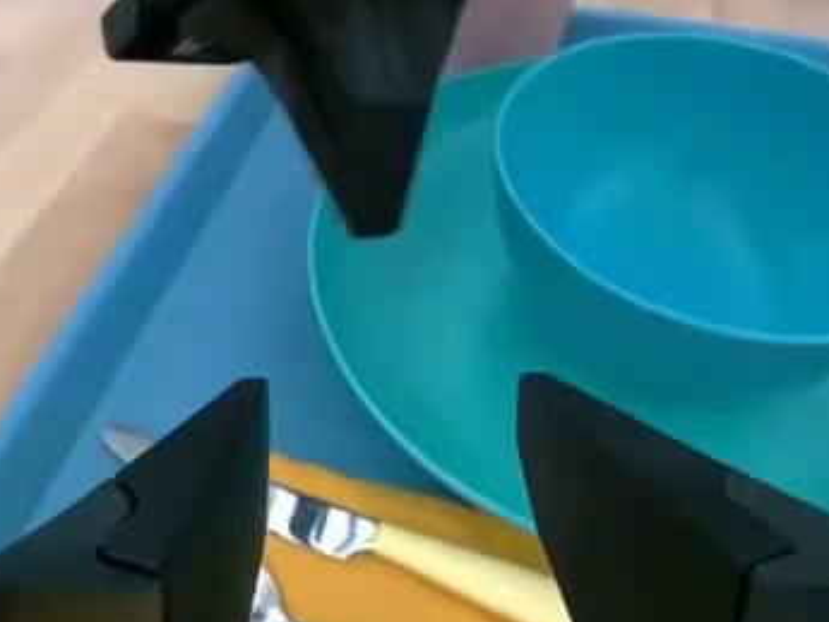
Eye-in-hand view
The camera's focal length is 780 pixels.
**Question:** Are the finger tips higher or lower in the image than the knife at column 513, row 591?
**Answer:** higher

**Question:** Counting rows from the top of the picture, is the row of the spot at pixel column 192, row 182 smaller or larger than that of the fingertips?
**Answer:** smaller

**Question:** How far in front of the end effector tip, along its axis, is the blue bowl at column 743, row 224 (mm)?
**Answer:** about 197 mm

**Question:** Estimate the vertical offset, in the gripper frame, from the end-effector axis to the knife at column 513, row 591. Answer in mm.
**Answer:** down by 117 mm

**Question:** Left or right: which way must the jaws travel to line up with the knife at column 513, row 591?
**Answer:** right

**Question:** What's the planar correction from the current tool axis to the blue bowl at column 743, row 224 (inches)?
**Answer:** right by 6.3 in, then down by 1.3 in

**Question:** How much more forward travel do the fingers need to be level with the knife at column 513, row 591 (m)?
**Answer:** about 0.090 m

